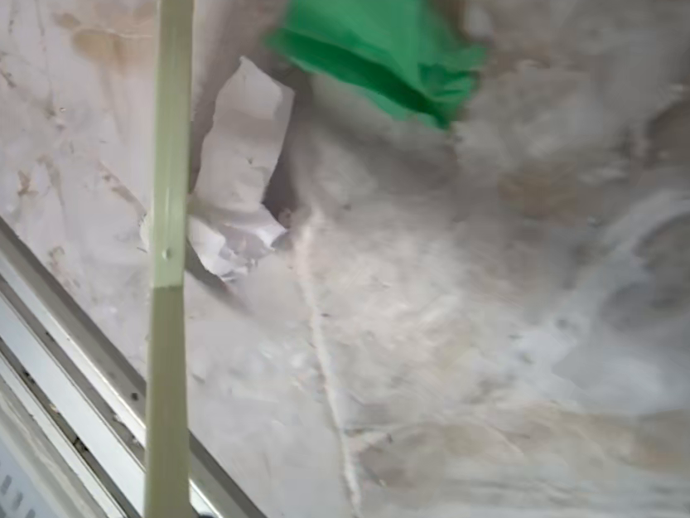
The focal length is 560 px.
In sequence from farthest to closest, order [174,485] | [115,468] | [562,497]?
[115,468]
[562,497]
[174,485]

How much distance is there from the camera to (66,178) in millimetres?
219

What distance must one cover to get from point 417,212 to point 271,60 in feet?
0.209

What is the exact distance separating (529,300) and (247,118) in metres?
0.094

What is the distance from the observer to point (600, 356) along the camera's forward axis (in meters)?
0.172

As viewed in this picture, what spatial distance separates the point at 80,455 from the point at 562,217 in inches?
8.75

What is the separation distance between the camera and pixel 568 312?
6.76 inches

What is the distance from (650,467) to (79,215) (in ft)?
0.659

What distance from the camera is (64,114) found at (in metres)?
0.212

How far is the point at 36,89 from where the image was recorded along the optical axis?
0.214 meters

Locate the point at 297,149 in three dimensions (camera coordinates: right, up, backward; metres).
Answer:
(-0.016, 0.033, -0.184)

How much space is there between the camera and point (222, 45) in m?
0.184

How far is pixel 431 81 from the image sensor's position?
0.161 metres

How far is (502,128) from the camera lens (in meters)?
0.166

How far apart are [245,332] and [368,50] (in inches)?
3.95

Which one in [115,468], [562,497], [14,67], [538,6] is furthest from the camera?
[115,468]

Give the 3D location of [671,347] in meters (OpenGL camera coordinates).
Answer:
(0.073, -0.019, -0.167)

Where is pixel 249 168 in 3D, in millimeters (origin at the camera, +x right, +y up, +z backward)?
(-31, 28, -182)

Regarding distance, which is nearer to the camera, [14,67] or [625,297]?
[625,297]

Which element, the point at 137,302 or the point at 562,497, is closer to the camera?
the point at 562,497

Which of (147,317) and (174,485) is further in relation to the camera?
(147,317)

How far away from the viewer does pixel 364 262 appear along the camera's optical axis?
0.186m
